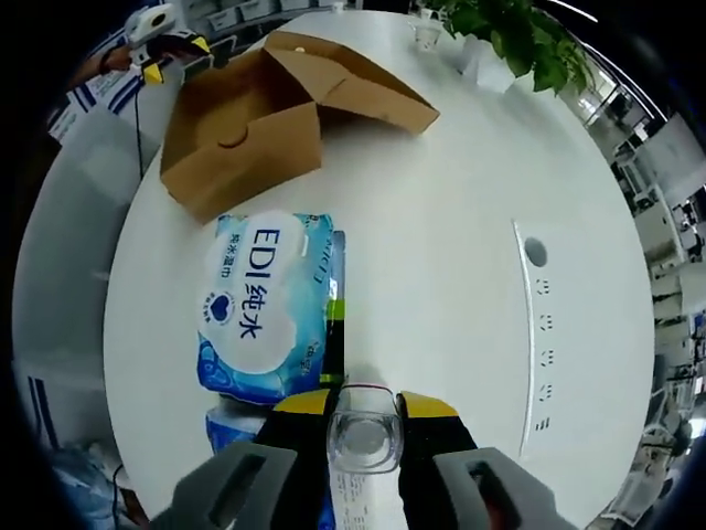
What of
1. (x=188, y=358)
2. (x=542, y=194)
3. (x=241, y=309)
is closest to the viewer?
(x=241, y=309)

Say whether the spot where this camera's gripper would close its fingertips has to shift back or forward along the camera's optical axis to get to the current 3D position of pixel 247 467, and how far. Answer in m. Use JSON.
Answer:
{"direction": "back", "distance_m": 0.084}

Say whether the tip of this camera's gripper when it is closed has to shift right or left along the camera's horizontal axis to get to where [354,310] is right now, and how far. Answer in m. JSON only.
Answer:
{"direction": "left", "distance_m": 0.021}

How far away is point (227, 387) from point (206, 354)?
26 mm

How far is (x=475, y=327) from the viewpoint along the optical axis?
0.20m

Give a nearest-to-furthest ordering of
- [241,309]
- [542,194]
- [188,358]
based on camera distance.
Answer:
1. [241,309]
2. [188,358]
3. [542,194]

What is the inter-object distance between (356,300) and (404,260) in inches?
2.31

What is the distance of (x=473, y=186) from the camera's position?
0.25 metres

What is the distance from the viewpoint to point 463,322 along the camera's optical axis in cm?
20.6

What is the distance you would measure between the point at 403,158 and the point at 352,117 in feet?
0.34

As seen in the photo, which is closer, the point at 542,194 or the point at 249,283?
the point at 249,283

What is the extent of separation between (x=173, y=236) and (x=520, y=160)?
1.650ft

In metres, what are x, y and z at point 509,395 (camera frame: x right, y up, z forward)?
(0.150, -0.116, 0.190)

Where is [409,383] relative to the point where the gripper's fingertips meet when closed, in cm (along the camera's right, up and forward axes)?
(2.7, -3.1, 6.2)

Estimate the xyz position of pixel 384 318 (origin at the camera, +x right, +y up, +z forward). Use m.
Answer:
(0.016, -0.029, 0.202)

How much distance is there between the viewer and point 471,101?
0.31 m

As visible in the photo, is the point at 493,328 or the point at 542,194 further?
the point at 542,194

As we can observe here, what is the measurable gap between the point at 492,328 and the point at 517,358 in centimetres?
4.9

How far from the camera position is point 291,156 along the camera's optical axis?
19.6 cm

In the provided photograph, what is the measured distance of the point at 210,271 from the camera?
5.23 inches

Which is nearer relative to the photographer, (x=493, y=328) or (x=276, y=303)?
(x=276, y=303)

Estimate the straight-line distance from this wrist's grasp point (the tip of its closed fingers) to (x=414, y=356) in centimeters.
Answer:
7.5

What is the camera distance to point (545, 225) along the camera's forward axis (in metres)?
0.25

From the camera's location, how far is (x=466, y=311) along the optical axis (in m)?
0.21

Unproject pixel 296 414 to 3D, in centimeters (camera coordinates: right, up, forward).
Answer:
(-2.6, -4.9, 7.5)

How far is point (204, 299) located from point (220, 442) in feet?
0.34

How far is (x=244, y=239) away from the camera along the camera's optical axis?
0.14 meters
